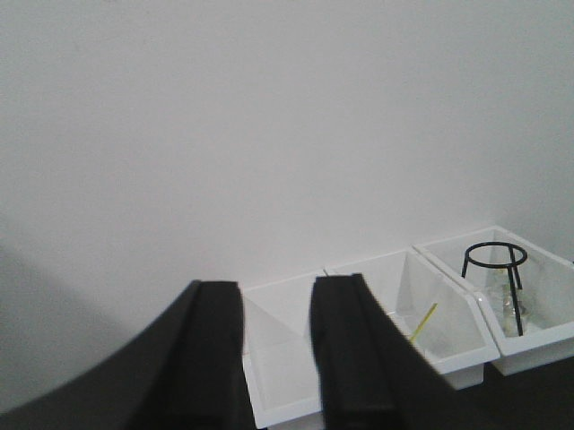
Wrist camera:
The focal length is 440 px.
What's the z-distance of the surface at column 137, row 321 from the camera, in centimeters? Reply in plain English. The depth of the surface at column 137, row 321 is 72.4 cm.
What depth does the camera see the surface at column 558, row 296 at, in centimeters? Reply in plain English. The estimated depth of the surface at column 558, row 296 from the camera is 64.8 cm.
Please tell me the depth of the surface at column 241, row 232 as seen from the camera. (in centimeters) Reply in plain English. The depth of the surface at column 241, row 232 is 71.5 cm.
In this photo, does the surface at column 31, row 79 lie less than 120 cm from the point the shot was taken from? yes
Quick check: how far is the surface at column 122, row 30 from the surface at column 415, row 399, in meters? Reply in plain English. The real-world distance between the surface at column 122, row 30 and the surface at column 415, row 399 is approximately 0.649 m.
